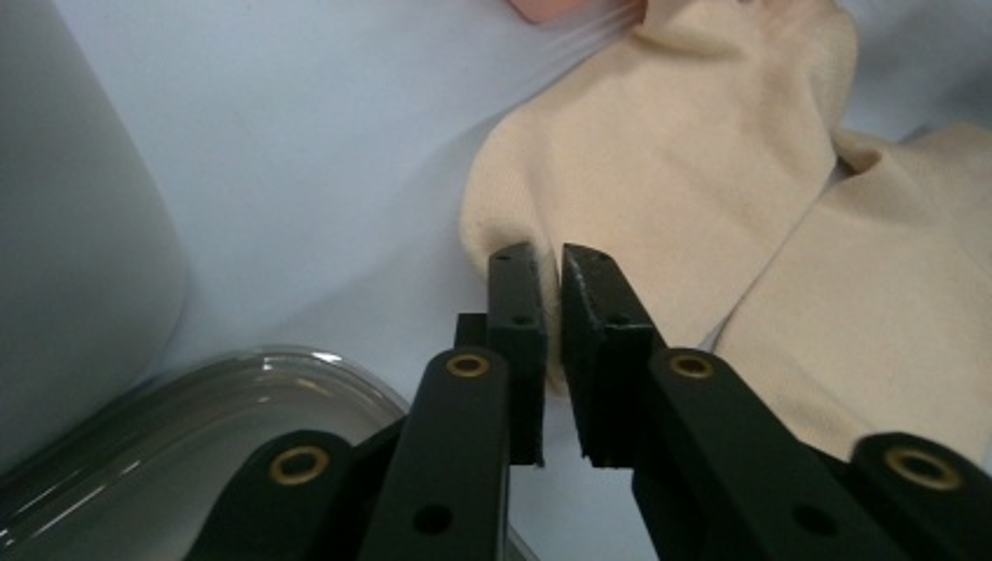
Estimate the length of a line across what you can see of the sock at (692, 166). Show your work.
True size ≈ 8.2 cm
Edges: (571, 72), (784, 237)
Size in pixels = sqrt((784 - 571)^2 + (237 - 72)^2) = 269 px
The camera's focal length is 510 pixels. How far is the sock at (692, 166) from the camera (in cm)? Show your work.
Depth = focal length * true size / size in pixels = 510 * 8.2 / 269 = 15.5 cm
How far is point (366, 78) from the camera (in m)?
0.142
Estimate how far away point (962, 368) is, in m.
0.151
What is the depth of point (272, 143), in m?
0.128
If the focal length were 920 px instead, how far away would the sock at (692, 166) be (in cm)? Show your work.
Depth = focal length * true size / size in pixels = 920 * 8.2 / 269 = 28.0 cm
